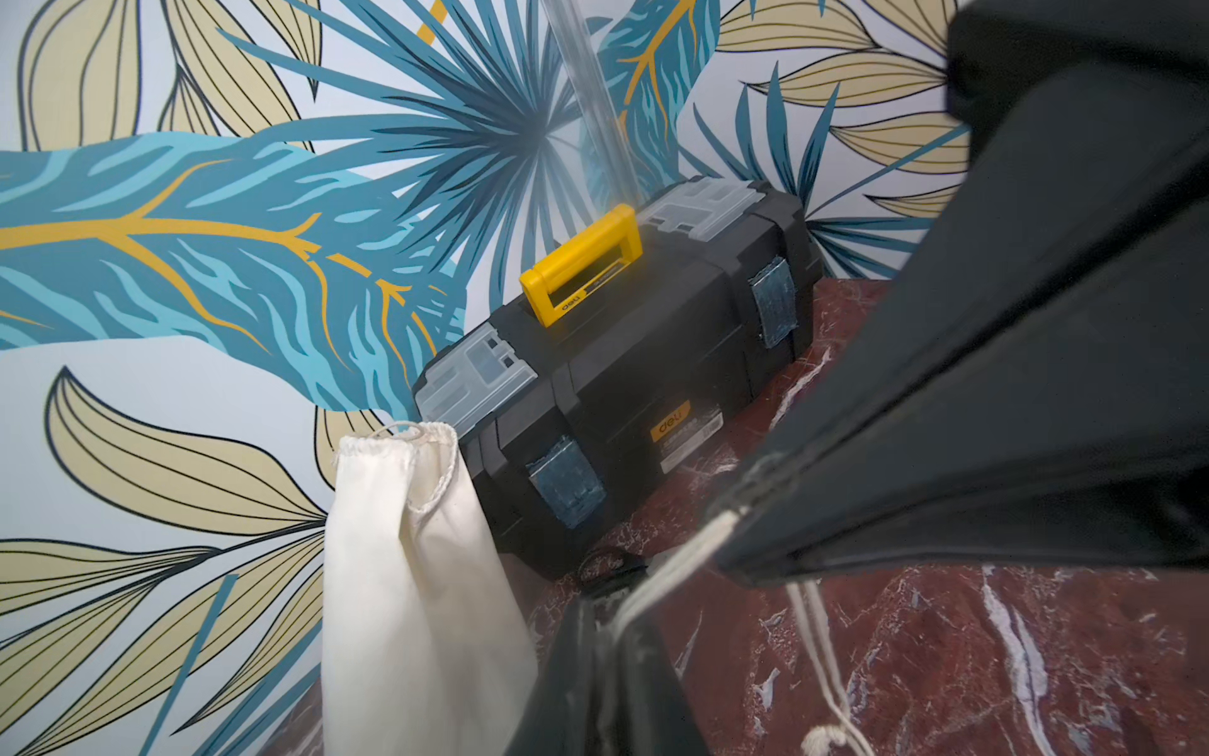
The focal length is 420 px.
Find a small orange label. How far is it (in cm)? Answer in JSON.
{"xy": [682, 411], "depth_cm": 41.6}
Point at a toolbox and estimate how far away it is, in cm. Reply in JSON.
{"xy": [598, 379], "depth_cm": 34.8}
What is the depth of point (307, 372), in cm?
42.7
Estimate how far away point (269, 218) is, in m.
0.390
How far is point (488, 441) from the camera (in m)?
0.329
